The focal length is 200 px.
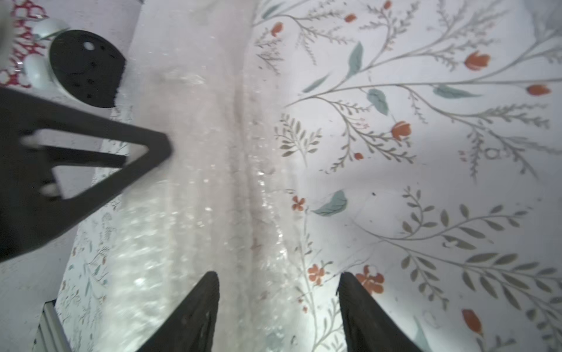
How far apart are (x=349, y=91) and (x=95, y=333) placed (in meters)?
0.471

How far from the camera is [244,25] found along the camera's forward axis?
0.247m

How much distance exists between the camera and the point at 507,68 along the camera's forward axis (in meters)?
0.111

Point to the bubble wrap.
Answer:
(213, 182)

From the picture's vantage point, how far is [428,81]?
131 millimetres

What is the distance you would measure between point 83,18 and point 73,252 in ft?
1.595

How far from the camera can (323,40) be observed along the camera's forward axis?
18.1 centimetres

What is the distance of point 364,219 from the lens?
0.135 meters

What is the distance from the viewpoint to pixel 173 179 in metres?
0.139

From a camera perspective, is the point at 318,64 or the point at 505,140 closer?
the point at 505,140

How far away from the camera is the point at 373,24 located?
15.8 centimetres

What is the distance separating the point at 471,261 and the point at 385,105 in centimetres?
10.0

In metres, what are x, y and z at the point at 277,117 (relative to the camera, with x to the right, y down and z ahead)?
(-0.001, -0.050, 0.192)

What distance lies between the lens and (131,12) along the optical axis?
51.6cm

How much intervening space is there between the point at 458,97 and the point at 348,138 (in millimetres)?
68

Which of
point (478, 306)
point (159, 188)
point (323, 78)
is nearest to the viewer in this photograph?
point (478, 306)

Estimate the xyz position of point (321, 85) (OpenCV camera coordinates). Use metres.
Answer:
(0.038, -0.072, 0.173)

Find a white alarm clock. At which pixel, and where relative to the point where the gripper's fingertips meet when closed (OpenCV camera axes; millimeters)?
[85, 67], offset (-331, -219, 240)
